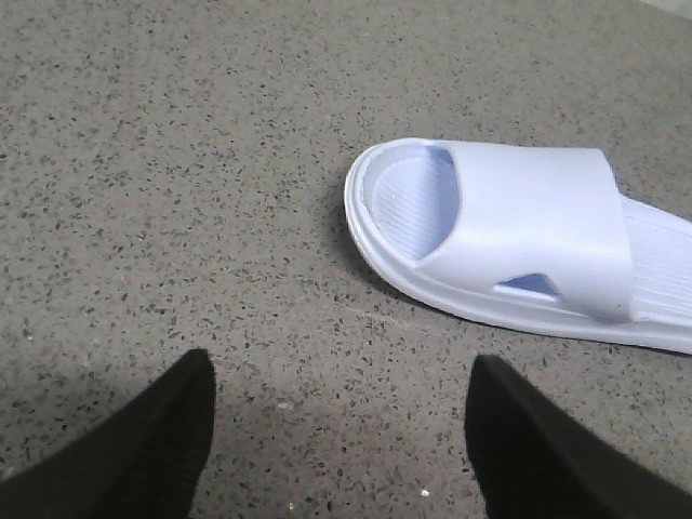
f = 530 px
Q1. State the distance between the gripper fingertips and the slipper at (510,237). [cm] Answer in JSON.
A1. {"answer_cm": 14.0}

